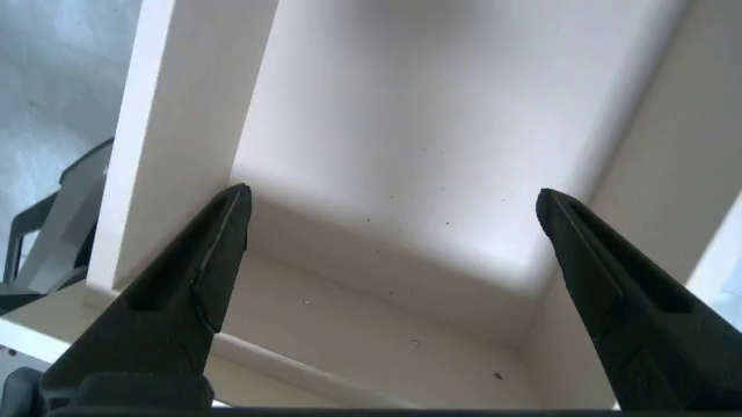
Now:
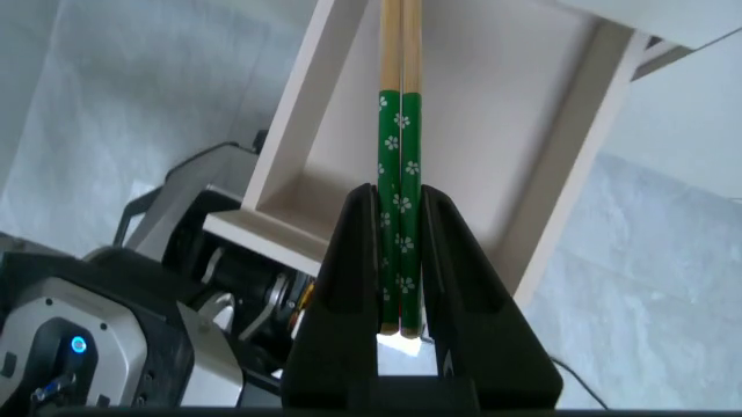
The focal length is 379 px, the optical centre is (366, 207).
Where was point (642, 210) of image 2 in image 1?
hidden
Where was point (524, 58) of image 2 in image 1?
out of view
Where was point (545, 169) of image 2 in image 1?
[632, 171]
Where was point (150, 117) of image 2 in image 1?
[55, 90]
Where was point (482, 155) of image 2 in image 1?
[518, 145]
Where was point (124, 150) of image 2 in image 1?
[29, 134]
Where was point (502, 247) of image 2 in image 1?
[550, 291]
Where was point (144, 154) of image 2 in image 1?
[56, 139]
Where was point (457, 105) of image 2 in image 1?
[476, 62]
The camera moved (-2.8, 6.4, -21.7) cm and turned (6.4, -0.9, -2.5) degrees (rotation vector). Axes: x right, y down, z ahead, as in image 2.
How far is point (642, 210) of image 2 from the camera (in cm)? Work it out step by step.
Match in image 1: hidden, so can't triangulate
Depth by eye ≈ 85.7 cm
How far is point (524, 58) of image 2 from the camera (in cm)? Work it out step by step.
Match in image 1: out of view, so can't triangulate
Depth by eye ≈ 53.2 cm
